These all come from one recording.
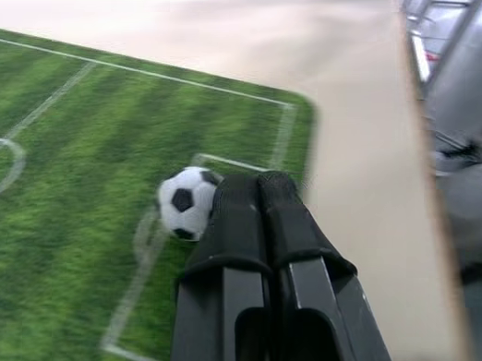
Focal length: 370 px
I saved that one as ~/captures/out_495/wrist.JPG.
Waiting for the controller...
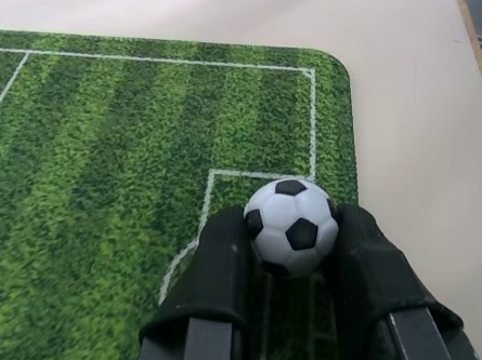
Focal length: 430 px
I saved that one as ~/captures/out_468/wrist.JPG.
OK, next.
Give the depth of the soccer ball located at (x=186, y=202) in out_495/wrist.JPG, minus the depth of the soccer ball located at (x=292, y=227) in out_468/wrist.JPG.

1.3 inches.

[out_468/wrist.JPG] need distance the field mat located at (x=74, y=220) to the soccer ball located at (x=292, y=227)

About 2.4 inches.

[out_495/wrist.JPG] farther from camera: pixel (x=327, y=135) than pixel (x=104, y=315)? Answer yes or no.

Yes.

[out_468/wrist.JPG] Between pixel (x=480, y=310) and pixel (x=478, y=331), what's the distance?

About 0.2 inches.

